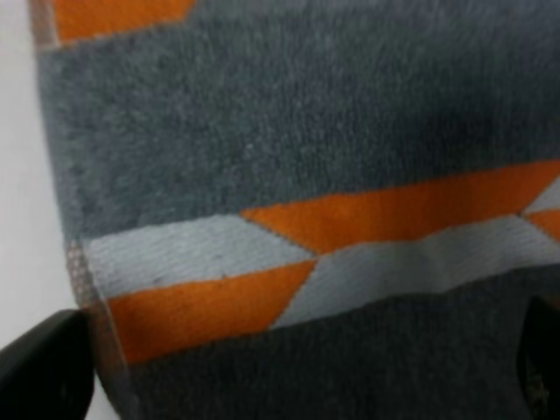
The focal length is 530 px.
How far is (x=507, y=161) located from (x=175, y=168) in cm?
9.5

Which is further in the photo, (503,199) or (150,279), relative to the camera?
(503,199)

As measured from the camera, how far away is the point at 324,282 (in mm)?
145

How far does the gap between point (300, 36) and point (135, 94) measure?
46 millimetres

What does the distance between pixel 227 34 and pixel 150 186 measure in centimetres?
4.5

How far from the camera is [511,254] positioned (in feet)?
0.517

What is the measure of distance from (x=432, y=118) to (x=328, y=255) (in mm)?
48

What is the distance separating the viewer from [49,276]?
0.518ft

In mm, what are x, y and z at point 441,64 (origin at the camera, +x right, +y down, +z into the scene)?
(45, -40, 149)

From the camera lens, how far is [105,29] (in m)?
0.137

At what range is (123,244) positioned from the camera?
0.135 meters

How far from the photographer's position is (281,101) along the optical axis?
5.58 inches

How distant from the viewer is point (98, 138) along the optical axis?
13.7 centimetres

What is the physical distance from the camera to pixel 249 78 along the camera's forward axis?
0.462 ft

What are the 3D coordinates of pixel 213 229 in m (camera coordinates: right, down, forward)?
(-0.017, 0.005, 0.138)

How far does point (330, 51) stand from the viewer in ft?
0.471

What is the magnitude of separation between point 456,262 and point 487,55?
0.195 ft

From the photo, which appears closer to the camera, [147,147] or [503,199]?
[147,147]

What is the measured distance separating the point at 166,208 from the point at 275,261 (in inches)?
1.24

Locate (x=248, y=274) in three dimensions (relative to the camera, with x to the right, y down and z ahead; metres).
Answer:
(-0.008, 0.017, 0.140)
